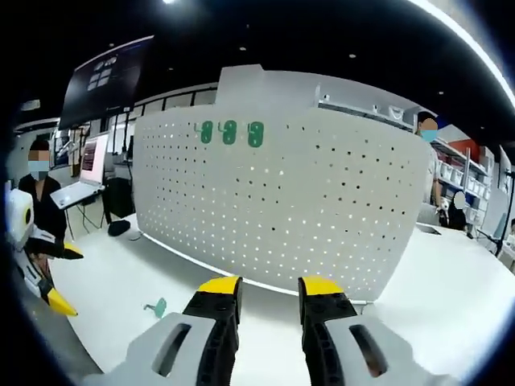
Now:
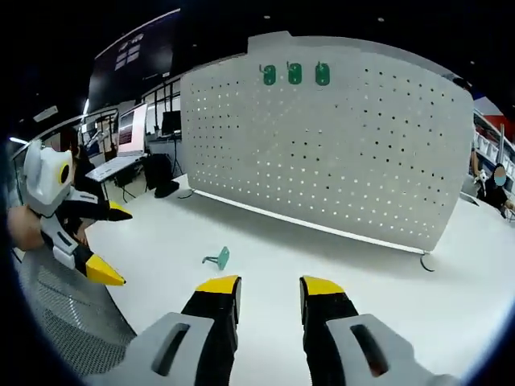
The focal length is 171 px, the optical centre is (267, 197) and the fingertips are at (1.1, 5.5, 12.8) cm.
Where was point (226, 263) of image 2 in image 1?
[163, 312]
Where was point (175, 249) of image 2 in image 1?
[121, 293]
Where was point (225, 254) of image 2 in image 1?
[162, 305]
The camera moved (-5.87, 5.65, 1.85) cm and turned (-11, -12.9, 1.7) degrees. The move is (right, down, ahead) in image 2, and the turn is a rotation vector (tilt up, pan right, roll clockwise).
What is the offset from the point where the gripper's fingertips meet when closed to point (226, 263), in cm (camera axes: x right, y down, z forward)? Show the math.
In image 1: (163, 312)
Lens distortion: too large to triangulate
Estimated depth ≈ 27.2 cm
Right of the camera ≈ -7.0 cm
Down from the camera ≈ 11.3 cm
From the fingertips = (right, down, depth) - fingertips = (-7.0, 11.3, 27.2) - (1.1, 5.5, 12.8) = (-8.1, 5.8, 14.4) cm
Would the fingertips close on that exact spot? no
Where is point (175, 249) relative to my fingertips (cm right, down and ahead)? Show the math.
In image 1: (121, 293)
Lens distortion: too large to triangulate
Estimated depth ≈ 29.0 cm
Right of the camera ≈ -18.2 cm
Down from the camera ≈ 10.4 cm
From the fingertips = (right, down, depth) - fingertips = (-18.2, 10.4, 29.0) - (1.1, 5.5, 12.8) = (-19.3, 4.9, 16.2) cm
Would the fingertips close on that exact spot? no
